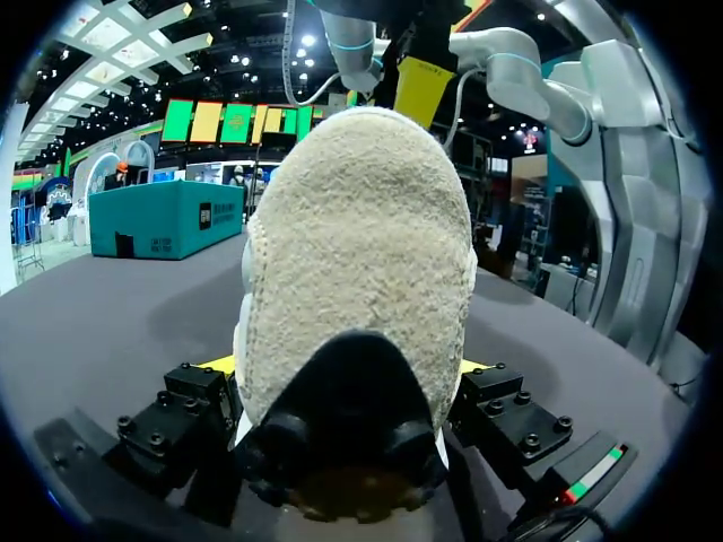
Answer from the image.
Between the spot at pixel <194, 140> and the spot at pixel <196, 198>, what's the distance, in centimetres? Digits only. 594.5
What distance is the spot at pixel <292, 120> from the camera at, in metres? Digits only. 2.429
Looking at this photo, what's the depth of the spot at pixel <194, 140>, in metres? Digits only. 4.142
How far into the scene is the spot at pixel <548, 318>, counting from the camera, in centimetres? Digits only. 23.5
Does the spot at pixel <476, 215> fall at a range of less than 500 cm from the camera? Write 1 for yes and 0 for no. 1
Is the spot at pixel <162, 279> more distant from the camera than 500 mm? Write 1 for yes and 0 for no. 0
